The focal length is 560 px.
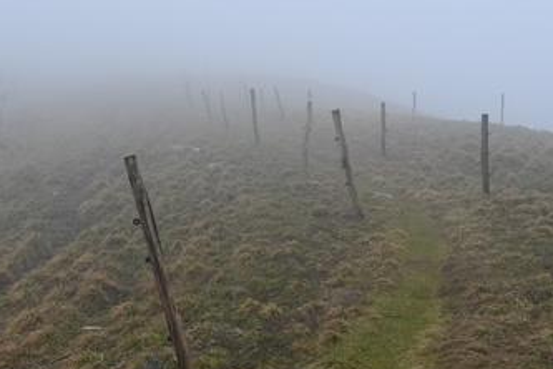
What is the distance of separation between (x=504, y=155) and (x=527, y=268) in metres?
16.9

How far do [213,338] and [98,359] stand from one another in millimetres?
2558

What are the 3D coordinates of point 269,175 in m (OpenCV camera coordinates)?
(-0.37, -0.40, 29.90)

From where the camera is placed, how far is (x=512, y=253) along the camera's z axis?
15.4m

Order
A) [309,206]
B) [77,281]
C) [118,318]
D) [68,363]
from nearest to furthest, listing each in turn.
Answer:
[68,363] < [118,318] < [77,281] < [309,206]

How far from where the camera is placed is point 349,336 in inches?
458

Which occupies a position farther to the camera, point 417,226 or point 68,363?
point 417,226

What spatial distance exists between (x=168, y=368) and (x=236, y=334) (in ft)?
6.27

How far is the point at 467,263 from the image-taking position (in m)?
15.3

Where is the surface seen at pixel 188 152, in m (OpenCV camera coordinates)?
(-6.01, -2.09, 38.16)

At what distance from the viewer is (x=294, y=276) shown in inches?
611

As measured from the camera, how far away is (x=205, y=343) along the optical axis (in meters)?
12.1

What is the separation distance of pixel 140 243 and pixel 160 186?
388 inches

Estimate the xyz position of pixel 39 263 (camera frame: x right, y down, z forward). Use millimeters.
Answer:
(-9269, 3128, 21408)

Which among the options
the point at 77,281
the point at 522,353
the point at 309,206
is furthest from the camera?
the point at 309,206

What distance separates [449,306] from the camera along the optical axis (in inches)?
506

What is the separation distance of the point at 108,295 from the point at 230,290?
3982mm

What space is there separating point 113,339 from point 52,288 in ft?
17.6

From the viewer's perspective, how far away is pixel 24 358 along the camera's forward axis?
12835mm

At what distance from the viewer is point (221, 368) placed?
1096cm

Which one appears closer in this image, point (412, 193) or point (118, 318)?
point (118, 318)

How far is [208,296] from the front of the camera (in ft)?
48.9

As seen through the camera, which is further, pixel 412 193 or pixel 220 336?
pixel 412 193
